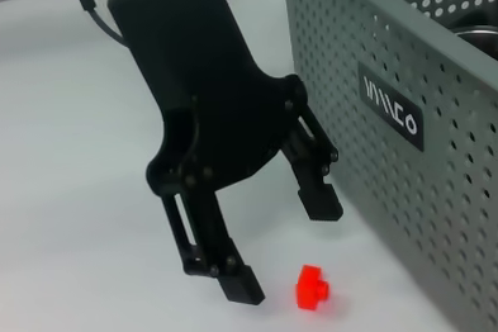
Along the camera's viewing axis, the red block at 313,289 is 38 cm out.
